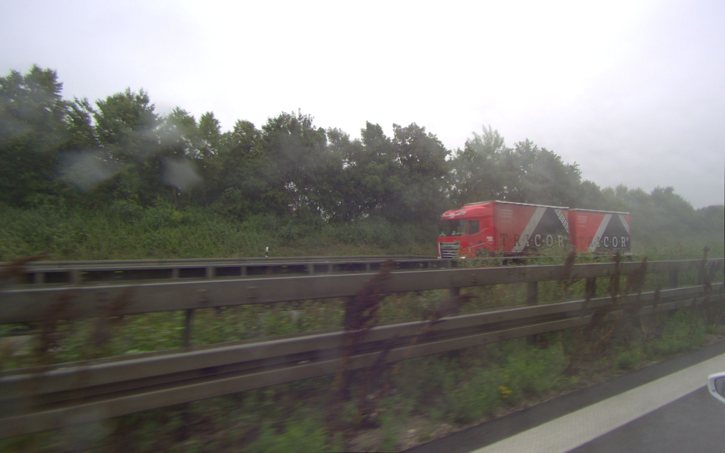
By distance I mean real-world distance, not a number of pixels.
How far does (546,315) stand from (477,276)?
1.07 meters

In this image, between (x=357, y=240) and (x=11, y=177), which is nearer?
(x=11, y=177)

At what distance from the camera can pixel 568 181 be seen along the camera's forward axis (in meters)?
48.8

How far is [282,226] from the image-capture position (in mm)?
27337

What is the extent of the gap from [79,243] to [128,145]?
7.17m

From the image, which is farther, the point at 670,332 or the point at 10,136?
the point at 10,136

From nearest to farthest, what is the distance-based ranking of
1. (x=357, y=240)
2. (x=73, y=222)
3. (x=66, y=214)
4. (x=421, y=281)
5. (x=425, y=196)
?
(x=421, y=281) < (x=73, y=222) < (x=66, y=214) < (x=357, y=240) < (x=425, y=196)

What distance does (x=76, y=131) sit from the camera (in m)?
25.8

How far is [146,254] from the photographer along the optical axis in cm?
2211

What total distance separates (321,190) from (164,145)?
12019 mm

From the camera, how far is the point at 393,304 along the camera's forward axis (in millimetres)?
4484

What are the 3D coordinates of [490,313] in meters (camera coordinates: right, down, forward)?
(1.26, 0.82, 3.74)

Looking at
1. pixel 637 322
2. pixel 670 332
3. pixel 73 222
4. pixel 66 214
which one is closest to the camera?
pixel 670 332

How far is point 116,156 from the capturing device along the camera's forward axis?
25.9 metres

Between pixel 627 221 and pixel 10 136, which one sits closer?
pixel 10 136

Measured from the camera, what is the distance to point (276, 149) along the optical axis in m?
30.4

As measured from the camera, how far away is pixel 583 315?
4.40 meters

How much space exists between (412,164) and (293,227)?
547 inches

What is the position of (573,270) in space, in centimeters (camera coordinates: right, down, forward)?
(243, 46, 434)

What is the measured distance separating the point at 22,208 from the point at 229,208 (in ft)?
41.0

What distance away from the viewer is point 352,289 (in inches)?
105

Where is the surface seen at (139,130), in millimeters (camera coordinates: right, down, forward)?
(-15818, -6682, 26059)

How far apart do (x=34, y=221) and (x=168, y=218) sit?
22.1ft
